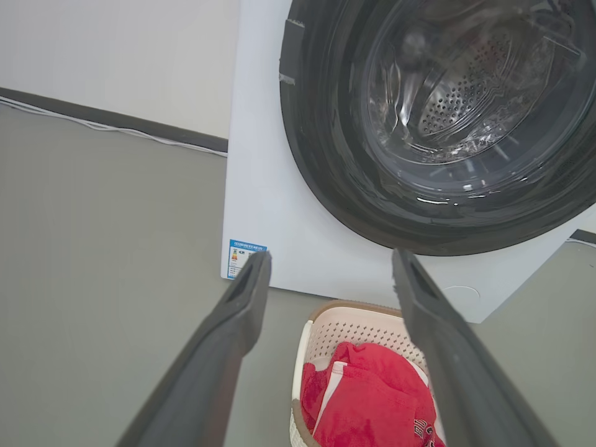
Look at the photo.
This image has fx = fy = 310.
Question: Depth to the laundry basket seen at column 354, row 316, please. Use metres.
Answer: 0.512 metres.

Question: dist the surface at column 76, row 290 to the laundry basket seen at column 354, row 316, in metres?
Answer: 0.507 metres.

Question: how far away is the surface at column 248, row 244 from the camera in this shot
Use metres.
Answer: 0.576 metres.

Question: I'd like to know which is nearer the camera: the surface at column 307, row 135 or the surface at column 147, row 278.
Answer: The surface at column 307, row 135.

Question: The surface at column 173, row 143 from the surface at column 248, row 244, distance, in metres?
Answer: 0.657 metres.

